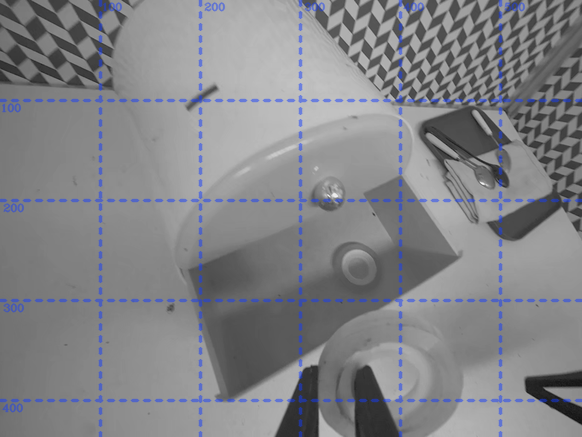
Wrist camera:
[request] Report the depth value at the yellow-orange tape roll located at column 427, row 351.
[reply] Approximately 7.7cm
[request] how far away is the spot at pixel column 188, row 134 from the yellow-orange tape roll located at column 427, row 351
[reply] Approximately 15.7cm
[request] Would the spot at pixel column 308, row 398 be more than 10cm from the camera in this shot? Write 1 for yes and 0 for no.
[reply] 0
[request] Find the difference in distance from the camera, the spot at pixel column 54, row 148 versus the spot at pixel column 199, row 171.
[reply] Approximately 27.2cm
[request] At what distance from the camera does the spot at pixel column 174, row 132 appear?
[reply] Approximately 15.9cm
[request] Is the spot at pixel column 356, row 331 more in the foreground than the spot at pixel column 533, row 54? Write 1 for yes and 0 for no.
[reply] 1
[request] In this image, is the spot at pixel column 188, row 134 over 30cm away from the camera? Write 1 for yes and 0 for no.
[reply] 0
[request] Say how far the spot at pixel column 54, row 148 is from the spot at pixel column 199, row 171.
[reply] Approximately 41.3cm
